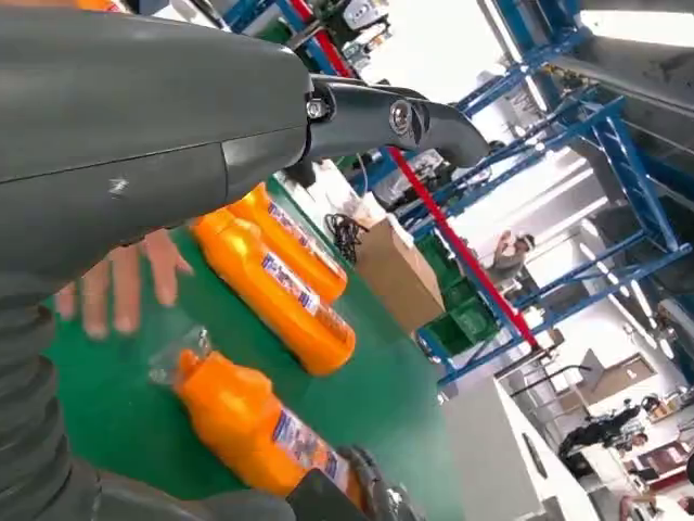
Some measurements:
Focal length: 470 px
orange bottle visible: YES
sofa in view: NO
